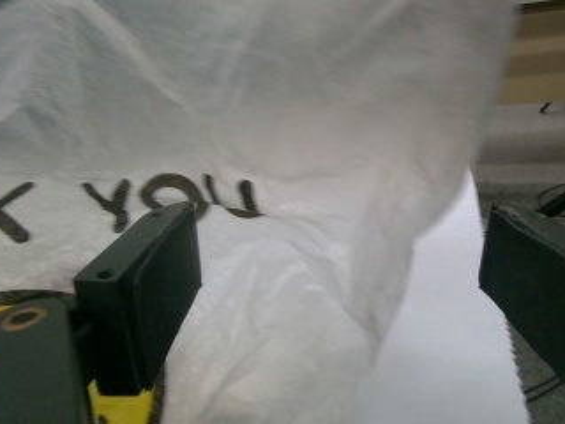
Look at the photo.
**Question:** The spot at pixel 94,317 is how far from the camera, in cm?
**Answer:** The depth is 6.8 cm.

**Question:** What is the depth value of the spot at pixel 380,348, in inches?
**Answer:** 9.2 in, roughly.

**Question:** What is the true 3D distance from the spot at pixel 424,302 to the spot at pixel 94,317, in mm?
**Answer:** Just about 232 mm.

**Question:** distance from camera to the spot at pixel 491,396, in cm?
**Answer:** About 19.2 cm.

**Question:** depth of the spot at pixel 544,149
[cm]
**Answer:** Roughly 165.7 cm.

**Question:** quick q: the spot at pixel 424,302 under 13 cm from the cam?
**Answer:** No.

